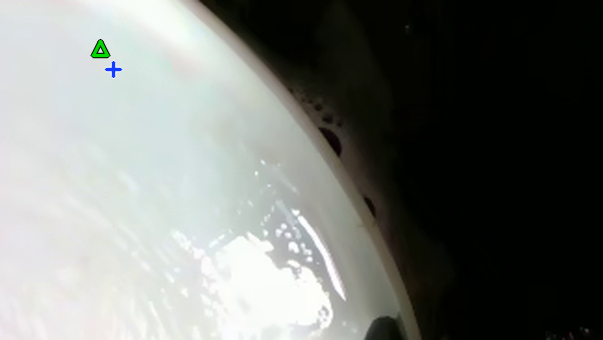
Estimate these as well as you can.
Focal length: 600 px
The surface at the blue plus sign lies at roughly 4.3 in from the camera.
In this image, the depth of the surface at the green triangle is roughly 4.3 in.
